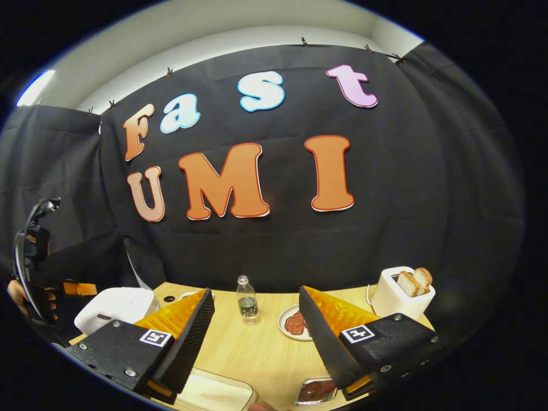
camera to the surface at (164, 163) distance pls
687 millimetres
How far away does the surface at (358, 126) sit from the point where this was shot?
610 millimetres
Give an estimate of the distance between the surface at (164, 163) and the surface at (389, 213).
991 millimetres
